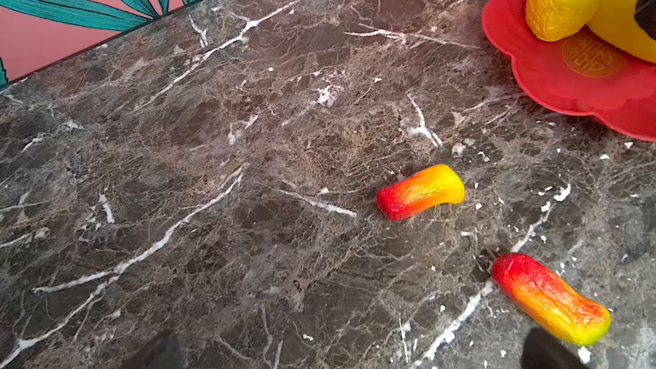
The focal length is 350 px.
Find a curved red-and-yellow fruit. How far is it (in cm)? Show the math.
Location: (566, 313)
Edge pixels: (535, 320), (562, 279)
Apparent size = √((562 − 535)² + (320 − 279)²) = 49 px
Physical size ≈ 3.6 cm
Distance from the camera = focal length × physical size ÷ apparent size = 350 × 3.6 ÷ 49 = 25.7 cm
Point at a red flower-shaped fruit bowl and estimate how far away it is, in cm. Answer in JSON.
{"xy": [652, 101], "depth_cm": 35.5}
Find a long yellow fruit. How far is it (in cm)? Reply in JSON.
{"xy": [614, 24], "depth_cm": 36.2}
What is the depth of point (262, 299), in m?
0.317
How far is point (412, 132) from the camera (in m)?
0.375
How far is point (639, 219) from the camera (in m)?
0.309
